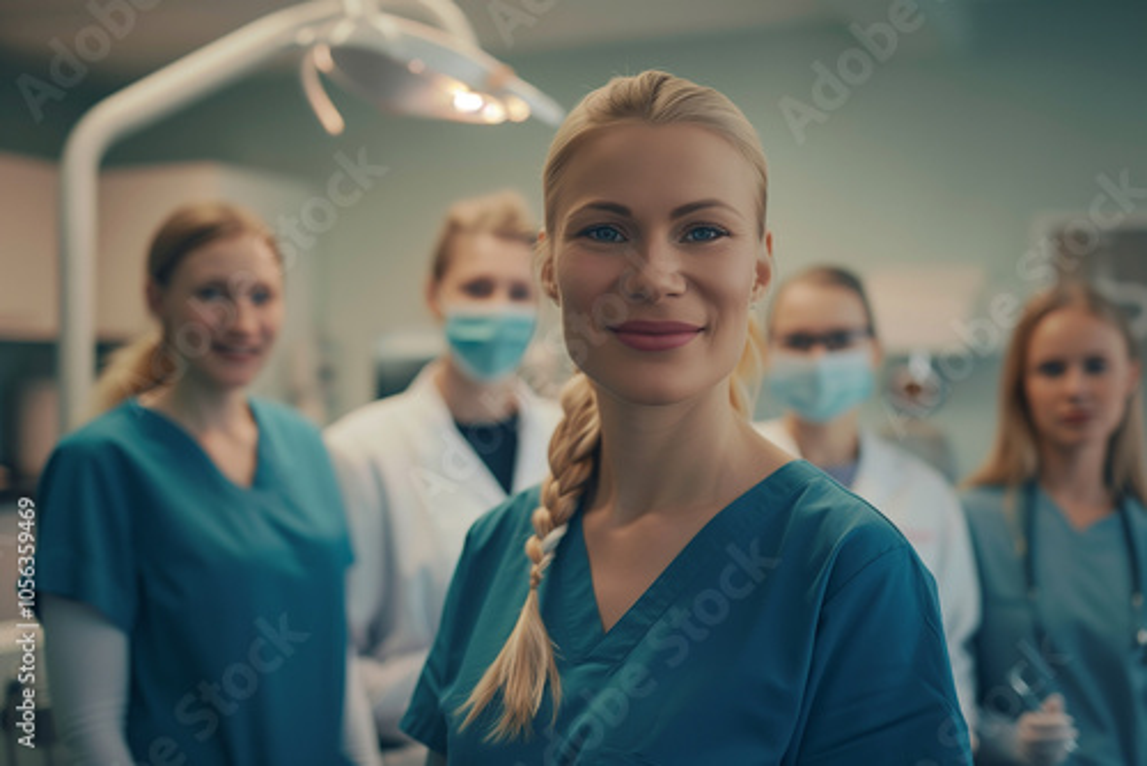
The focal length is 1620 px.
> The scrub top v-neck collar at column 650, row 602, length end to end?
That's around 0.28 m.
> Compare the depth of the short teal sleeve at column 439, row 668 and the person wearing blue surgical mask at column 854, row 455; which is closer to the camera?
It's the short teal sleeve.
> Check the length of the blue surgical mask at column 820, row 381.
Approximately 0.16 m.
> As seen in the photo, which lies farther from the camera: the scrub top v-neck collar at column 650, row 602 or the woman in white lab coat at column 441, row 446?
The woman in white lab coat is farther.
